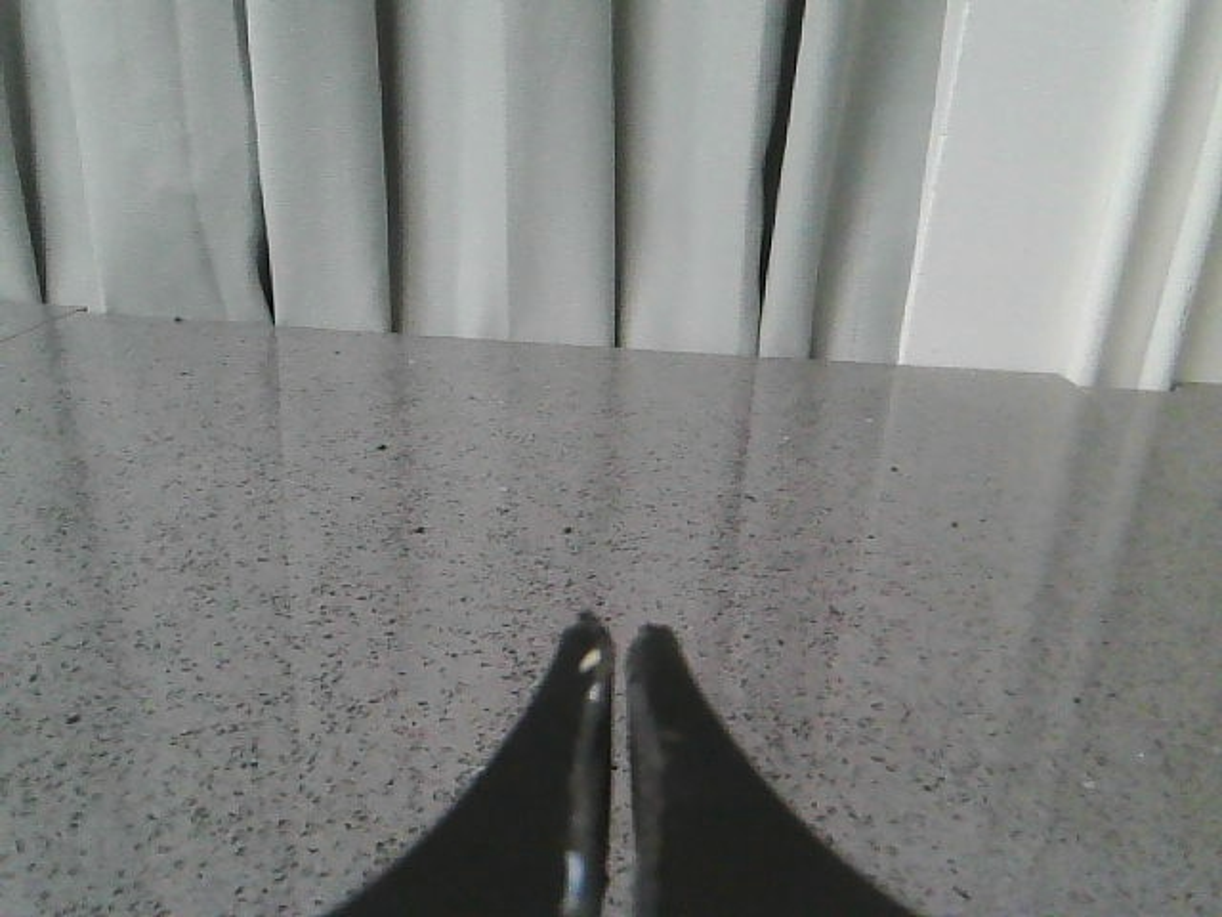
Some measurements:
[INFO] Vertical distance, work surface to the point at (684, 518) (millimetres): 0
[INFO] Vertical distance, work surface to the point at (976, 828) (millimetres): 0
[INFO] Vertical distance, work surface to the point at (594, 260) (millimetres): 59
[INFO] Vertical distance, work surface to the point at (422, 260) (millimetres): 49
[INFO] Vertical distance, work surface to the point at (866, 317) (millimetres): 30
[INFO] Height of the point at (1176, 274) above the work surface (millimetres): 77
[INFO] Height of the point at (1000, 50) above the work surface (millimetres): 201
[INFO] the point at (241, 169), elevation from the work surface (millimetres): 103
